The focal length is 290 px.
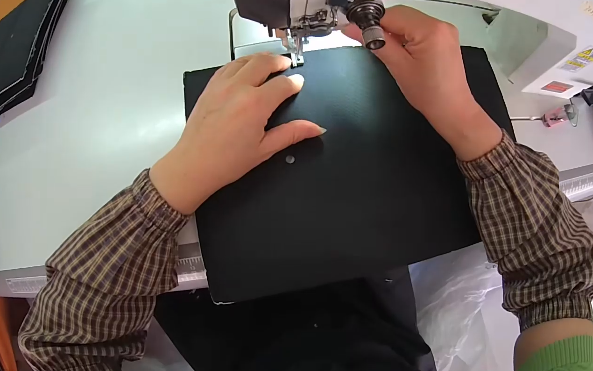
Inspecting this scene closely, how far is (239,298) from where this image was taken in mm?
242

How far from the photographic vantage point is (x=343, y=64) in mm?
280

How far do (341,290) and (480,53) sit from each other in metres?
0.387

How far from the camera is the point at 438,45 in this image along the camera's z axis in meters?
0.168

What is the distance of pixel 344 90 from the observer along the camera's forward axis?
27.5 centimetres

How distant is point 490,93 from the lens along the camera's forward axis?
27.5cm

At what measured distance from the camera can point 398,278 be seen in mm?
418

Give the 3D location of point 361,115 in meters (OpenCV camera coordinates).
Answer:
(0.063, -0.070, 0.276)

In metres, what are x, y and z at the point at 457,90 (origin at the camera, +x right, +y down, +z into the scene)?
(0.118, -0.073, 0.181)

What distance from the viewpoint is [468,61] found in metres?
0.285

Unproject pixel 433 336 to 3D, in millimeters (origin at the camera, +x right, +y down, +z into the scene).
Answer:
(258, 284, 445)

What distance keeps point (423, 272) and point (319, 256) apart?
0.417 meters

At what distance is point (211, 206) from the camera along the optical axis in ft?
0.805

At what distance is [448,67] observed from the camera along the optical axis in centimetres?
17.4

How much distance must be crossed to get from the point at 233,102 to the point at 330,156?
10.6 cm
